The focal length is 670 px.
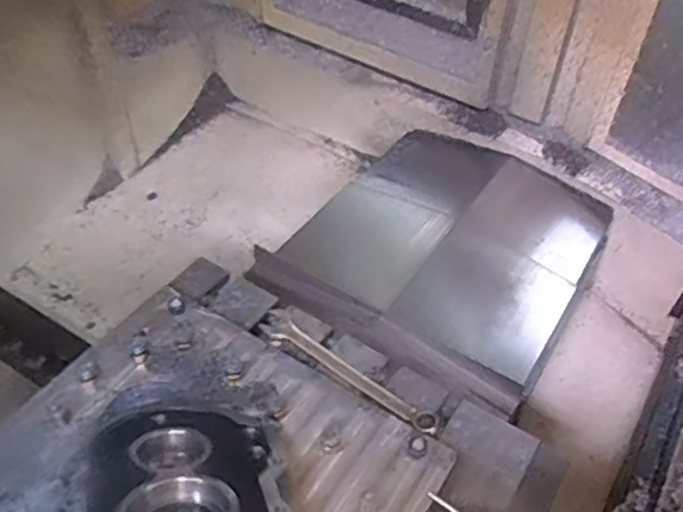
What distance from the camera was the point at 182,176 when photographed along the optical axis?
197.0cm

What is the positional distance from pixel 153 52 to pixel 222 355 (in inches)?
46.23

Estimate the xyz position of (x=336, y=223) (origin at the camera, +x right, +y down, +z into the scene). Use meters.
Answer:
(-0.010, -0.073, 1.499)

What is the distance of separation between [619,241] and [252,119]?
3.737ft

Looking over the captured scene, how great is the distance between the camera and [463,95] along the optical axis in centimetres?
164.9

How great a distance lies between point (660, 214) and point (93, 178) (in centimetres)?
148.5

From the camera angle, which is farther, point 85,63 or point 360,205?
point 85,63

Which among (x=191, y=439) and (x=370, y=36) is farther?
(x=370, y=36)

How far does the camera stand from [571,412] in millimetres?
1469

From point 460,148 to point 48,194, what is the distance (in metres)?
1.093

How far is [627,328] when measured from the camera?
1558 mm

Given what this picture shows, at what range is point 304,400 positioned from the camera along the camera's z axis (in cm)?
91.0

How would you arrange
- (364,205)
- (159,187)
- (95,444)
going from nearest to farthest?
(95,444) → (364,205) → (159,187)

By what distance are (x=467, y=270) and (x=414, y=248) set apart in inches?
7.59

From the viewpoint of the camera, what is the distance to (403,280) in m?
1.463

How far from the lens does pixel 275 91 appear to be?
201.5 centimetres

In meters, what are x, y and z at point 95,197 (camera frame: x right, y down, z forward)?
(-0.697, -0.168, 1.965)

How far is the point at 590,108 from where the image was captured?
58.27 inches

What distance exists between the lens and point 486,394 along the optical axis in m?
1.100

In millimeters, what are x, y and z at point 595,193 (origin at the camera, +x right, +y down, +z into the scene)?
(595, -147, 1540)

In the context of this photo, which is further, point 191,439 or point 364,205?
point 364,205

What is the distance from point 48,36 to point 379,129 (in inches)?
33.33

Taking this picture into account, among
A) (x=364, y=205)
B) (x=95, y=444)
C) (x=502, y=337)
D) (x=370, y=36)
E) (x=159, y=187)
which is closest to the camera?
(x=95, y=444)
